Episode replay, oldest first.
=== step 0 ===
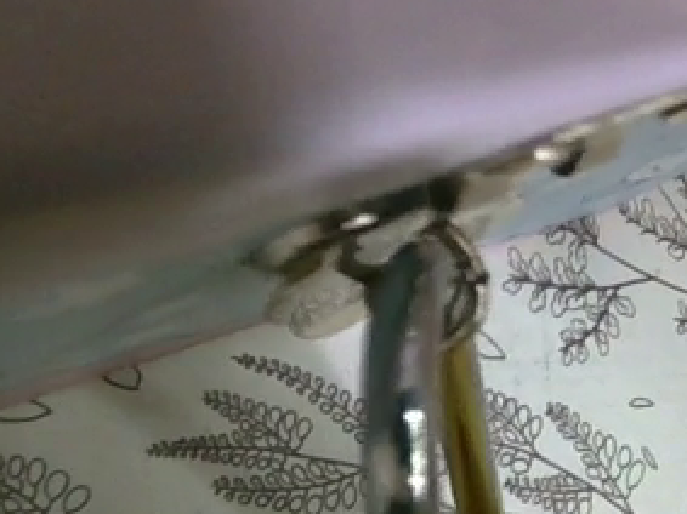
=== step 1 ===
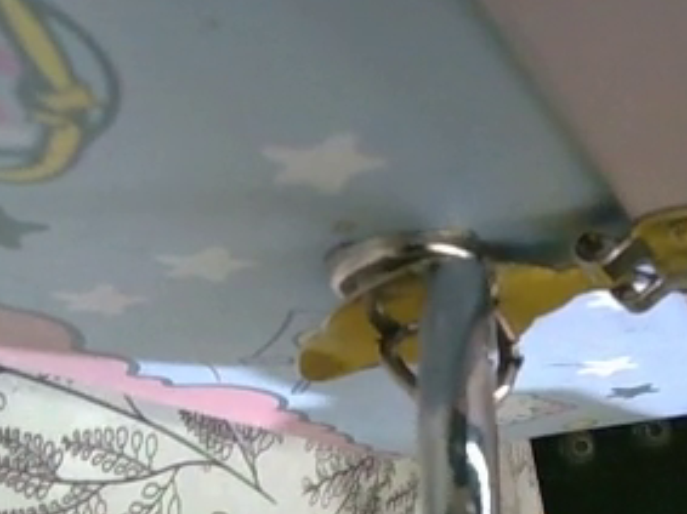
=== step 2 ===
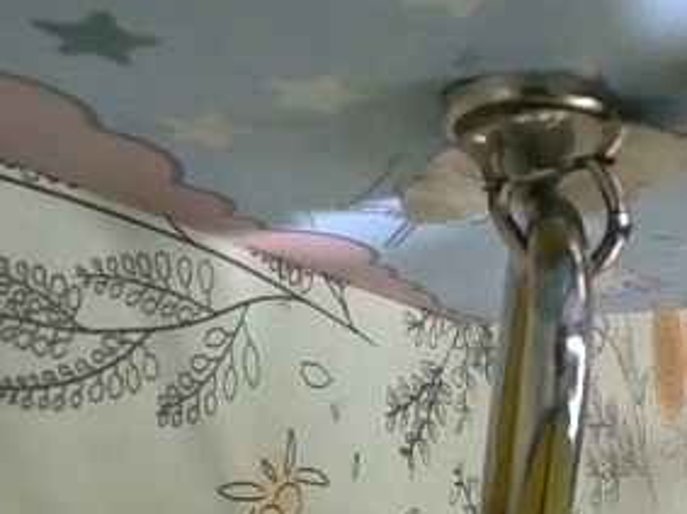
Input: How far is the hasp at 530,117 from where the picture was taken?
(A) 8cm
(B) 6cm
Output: (B)
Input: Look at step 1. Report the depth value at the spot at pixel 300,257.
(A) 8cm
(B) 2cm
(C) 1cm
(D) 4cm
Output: (A)
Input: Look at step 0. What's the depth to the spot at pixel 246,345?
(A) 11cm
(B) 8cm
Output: (A)
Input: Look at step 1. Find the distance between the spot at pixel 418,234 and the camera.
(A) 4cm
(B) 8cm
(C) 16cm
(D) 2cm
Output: (B)
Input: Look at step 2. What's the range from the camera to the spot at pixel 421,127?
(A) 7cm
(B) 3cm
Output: (A)
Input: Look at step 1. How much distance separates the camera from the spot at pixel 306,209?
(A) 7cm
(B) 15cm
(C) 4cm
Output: (A)
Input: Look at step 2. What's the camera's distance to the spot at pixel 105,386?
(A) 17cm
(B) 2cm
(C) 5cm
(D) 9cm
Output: (D)
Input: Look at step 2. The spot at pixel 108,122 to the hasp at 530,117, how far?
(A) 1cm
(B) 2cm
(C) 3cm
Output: (C)
